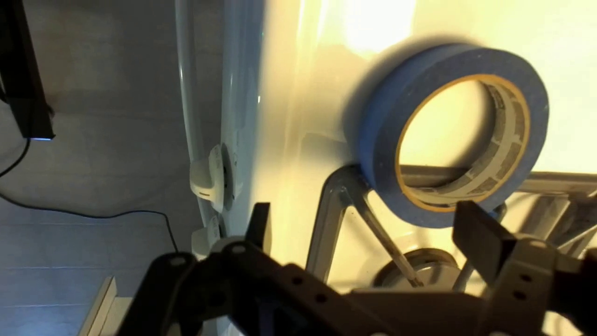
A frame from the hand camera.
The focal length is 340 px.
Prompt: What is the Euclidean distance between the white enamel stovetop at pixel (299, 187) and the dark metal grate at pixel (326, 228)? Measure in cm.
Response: My estimate is 3.8 cm.

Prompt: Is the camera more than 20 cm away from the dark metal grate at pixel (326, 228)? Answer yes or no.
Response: yes

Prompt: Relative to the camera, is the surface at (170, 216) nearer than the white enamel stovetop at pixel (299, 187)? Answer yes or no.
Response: no

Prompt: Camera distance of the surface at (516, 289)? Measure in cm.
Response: Close to 8.7 cm.

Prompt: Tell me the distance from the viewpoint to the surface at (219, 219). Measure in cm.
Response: Roughly 31.8 cm.

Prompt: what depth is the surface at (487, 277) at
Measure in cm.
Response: Around 13.2 cm.

